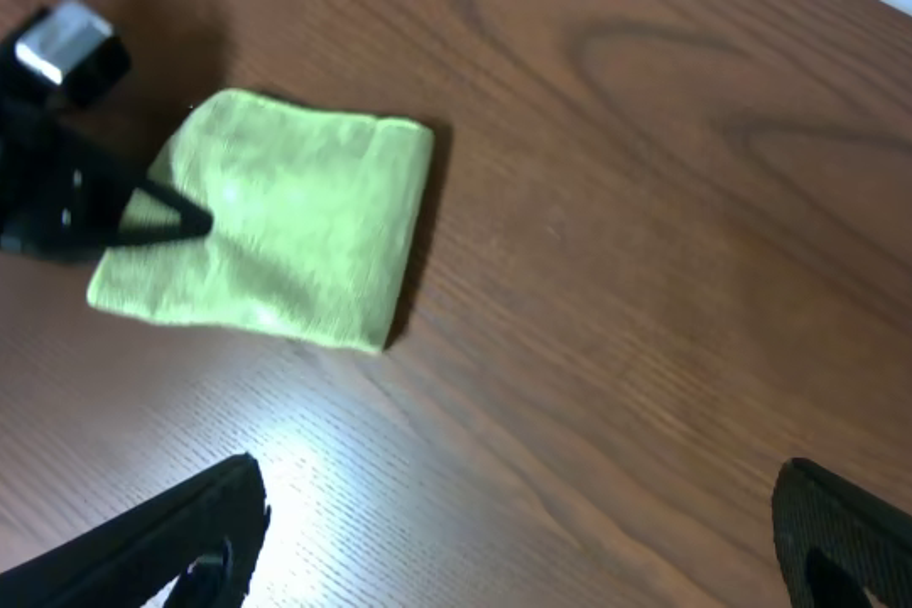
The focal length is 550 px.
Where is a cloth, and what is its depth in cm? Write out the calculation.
Pixel: (304, 176)
Edges: (241, 328), (280, 102)
Size in pixels = √((280 − 241)² + (328 − 102)²) = 229 px
Real size ≈ 13.8 cm
Distance from the camera = focal length × real size / size in pixels = 550 × 13.8 / 229 = 33.1 cm
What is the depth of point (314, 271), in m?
0.311
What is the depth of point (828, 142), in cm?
30.3
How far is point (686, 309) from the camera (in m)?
0.303
